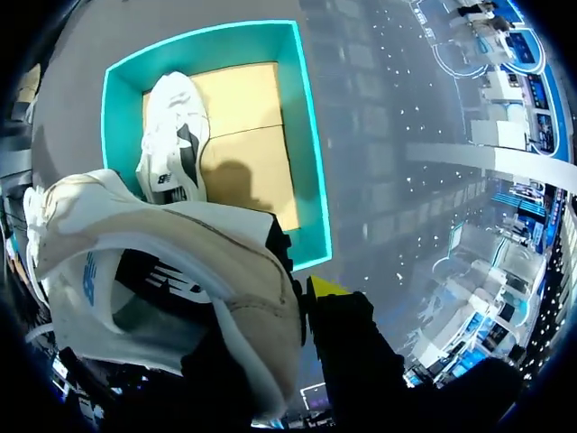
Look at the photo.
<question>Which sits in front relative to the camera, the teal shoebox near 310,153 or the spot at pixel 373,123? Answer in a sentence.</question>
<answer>It's the teal shoebox near 310,153.</answer>
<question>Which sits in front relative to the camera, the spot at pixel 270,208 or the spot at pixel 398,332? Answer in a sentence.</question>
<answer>It's the spot at pixel 270,208.</answer>
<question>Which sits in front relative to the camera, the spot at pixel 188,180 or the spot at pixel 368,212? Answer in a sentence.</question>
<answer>It's the spot at pixel 188,180.</answer>
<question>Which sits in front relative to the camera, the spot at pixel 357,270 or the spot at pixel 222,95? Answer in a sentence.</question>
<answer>It's the spot at pixel 222,95.</answer>
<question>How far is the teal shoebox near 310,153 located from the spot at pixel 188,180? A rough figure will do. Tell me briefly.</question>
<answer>Roughly 175 millimeters in a straight line.</answer>
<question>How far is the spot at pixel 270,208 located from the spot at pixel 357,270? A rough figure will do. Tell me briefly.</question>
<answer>299 millimeters or so.</answer>
